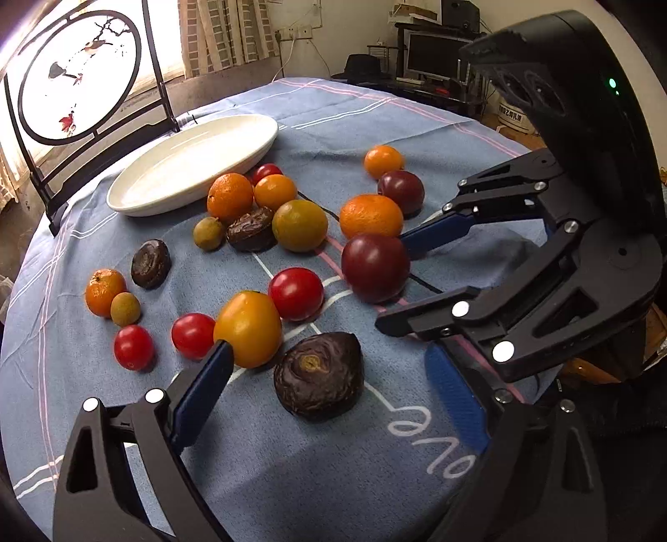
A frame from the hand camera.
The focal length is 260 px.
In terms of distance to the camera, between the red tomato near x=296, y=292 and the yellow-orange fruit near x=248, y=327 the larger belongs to the red tomato.
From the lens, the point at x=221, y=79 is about eighty-six centimetres away.
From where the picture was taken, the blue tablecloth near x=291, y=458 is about nine centimetres away.
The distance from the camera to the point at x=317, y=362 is eleven centimetres.
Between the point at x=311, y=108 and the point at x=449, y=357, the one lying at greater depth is the point at x=311, y=108.
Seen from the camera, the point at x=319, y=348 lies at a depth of twelve centimetres.
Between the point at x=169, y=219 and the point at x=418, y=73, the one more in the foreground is the point at x=169, y=219.
